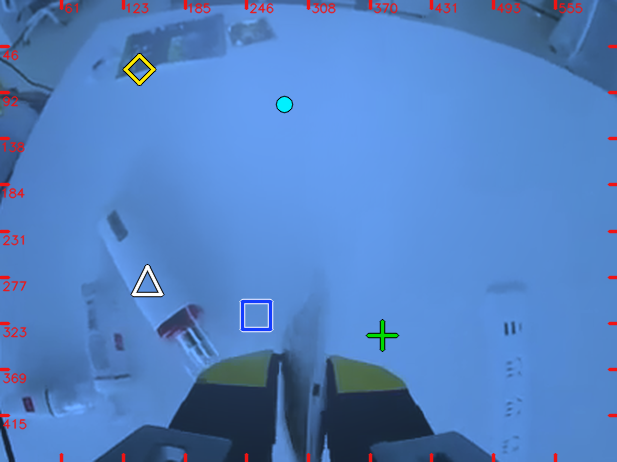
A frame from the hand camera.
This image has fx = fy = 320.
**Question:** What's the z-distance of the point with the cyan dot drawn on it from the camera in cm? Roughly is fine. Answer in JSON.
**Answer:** {"result_cm": 33}

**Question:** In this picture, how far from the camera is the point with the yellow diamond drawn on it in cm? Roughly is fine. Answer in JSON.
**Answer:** {"result_cm": 34}

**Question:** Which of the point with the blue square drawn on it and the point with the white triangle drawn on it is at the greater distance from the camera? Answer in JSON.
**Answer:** {"result": "point with the blue square drawn on it"}

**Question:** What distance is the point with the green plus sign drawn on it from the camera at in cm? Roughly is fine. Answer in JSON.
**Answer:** {"result_cm": 25}

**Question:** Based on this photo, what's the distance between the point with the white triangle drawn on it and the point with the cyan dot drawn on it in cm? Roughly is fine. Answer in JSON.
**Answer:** {"result_cm": 23}

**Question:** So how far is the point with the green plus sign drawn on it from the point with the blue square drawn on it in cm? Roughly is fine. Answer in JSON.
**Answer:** {"result_cm": 10}

